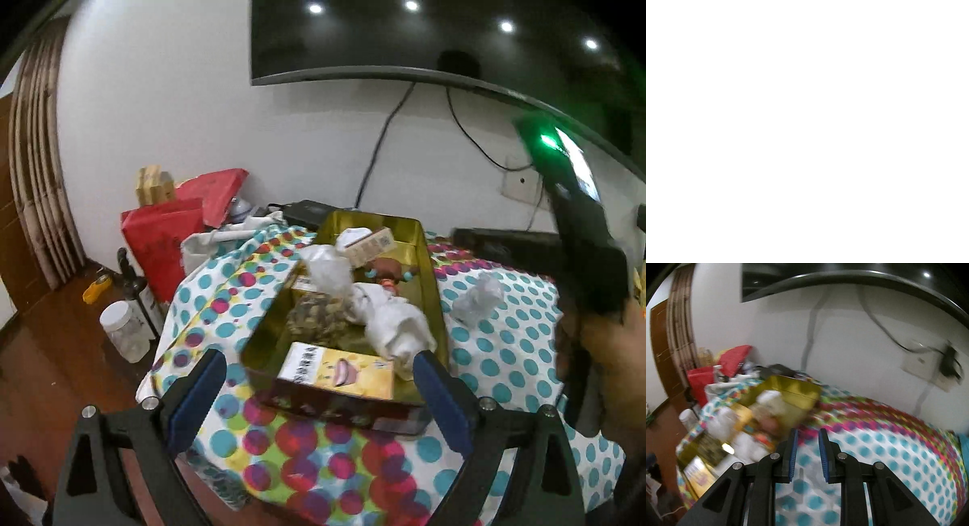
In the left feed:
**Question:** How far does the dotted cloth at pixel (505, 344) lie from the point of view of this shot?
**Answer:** 229 mm

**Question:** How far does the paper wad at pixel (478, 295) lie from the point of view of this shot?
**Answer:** 233 mm

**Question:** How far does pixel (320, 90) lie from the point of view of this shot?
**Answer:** 407 mm

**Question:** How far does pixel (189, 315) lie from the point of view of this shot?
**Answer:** 335 mm

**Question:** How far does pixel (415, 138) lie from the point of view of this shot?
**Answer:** 403 mm

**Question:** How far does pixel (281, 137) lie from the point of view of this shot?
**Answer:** 496 mm

